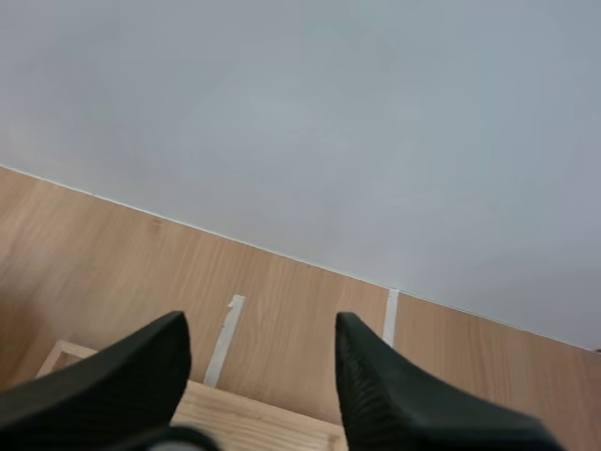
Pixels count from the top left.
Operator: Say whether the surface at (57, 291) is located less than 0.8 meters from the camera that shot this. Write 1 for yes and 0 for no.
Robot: 1
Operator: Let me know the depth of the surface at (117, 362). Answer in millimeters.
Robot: 83 millimeters
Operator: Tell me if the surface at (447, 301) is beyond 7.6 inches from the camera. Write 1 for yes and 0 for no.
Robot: 1
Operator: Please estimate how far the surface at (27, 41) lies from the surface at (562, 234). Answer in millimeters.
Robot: 394 millimeters
